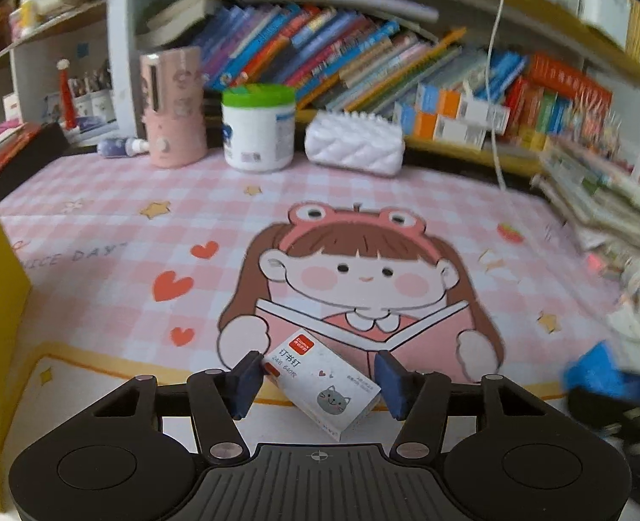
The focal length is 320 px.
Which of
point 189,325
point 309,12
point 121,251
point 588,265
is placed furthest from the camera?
point 309,12

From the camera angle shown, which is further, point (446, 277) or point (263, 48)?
point (263, 48)

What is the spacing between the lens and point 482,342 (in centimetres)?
20.9

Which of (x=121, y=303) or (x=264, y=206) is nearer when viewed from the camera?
(x=121, y=303)

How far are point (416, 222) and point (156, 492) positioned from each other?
12.83 inches

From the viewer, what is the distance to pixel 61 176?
15.19 inches

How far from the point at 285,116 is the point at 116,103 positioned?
0.311 m

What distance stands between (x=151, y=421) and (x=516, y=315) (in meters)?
0.269

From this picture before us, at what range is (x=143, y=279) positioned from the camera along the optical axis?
0.757ft

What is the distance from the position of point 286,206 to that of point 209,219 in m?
0.080

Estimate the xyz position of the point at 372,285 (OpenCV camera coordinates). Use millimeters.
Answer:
(41, 19, 246)

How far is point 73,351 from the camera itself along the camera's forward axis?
0.170 meters

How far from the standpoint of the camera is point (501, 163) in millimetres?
442

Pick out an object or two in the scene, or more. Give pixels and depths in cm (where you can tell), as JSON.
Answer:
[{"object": "small white staple box", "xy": [324, 387], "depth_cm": 13.2}, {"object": "pink cartoon desk mat", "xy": [149, 225], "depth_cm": 28.7}, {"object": "blue packet", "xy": [596, 374]}]

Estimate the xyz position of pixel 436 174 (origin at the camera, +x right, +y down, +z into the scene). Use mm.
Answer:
(171, -129, 437)

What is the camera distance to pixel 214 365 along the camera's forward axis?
18.1 cm

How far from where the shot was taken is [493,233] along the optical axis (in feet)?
1.081

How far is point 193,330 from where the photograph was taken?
0.654ft
